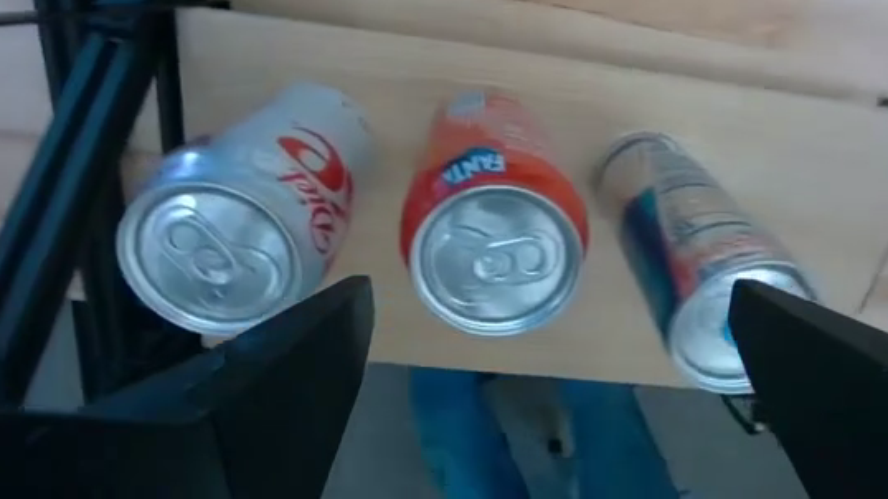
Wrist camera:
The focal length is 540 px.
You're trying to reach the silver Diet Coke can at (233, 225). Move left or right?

left

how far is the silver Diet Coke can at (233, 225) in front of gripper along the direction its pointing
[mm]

about 52 mm

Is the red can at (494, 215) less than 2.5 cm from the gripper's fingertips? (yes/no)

no

